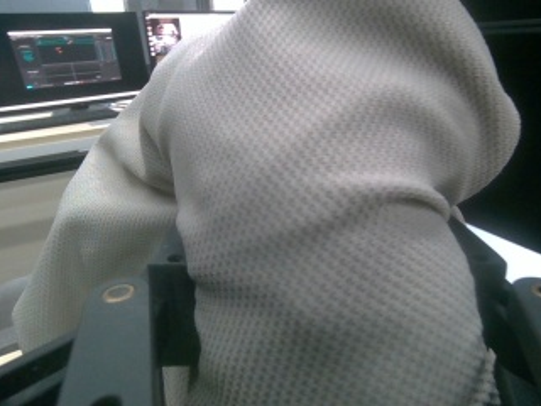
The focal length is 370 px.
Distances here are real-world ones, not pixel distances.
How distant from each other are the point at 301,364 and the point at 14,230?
1.470 metres

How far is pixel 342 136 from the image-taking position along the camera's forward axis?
6.7 cm

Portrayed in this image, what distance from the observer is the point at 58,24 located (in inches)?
54.04

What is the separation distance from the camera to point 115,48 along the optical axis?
143.8cm

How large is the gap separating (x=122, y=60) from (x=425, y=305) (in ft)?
5.379

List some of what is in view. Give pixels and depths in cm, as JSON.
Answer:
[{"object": "cloth", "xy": [315, 195], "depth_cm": 6.5}]

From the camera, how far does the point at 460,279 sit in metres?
0.068

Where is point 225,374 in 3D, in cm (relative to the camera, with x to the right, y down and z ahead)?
(-0.8, 3.2, 6.9)

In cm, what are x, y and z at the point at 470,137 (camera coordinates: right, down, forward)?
(4.2, -1.4, 7.7)

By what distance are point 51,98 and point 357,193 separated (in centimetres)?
169.7

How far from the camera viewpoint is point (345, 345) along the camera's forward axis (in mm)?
63

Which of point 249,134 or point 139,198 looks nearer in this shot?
point 249,134

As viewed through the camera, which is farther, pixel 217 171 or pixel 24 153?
pixel 24 153

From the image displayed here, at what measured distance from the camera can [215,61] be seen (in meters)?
0.078

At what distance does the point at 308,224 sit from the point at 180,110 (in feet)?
0.126

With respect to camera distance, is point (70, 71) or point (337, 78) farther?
point (70, 71)

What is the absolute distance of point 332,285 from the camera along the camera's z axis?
0.210 feet

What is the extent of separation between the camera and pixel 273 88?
72 millimetres
